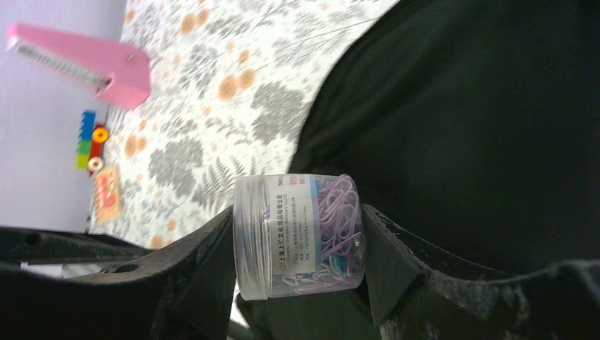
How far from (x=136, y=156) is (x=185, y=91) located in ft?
0.583

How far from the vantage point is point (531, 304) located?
0.039m

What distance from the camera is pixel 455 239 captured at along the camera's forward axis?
0.677 feet

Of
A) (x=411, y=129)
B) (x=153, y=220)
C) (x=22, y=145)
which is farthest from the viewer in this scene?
(x=22, y=145)

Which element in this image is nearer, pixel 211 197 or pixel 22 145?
pixel 211 197

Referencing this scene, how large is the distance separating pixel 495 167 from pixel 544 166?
0.085 feet

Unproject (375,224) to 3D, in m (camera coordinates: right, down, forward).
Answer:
(0.027, 0.019, 0.114)

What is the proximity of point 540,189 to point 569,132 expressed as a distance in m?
0.038

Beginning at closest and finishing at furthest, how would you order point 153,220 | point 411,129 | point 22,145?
point 411,129
point 153,220
point 22,145

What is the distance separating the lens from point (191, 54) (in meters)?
0.539

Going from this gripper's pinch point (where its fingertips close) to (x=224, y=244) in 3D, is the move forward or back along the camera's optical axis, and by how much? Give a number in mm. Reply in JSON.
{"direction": "back", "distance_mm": 41}

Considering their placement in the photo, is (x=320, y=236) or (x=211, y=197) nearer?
(x=320, y=236)

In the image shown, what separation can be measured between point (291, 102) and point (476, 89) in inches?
9.66

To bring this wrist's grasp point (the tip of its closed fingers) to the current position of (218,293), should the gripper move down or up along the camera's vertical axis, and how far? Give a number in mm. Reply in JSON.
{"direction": "down", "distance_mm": 21}

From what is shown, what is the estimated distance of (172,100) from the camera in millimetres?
557

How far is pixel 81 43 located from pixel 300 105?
420mm

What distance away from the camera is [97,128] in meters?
0.666

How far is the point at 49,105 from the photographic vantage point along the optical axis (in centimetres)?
66.9

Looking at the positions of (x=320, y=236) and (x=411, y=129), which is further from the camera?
(x=411, y=129)

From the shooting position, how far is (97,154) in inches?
26.34

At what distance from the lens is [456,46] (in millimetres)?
212

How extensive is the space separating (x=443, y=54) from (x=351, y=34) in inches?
7.24

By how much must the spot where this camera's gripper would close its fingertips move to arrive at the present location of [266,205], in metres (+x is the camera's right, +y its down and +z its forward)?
(-0.015, -0.005, -0.018)

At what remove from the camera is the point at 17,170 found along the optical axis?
640 mm

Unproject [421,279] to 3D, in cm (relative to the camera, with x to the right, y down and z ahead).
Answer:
(2.6, 2.3, 6.7)

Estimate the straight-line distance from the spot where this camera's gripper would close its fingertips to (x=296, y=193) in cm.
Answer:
1.8

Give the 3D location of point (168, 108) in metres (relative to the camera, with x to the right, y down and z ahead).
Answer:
(-0.249, -0.119, 0.562)
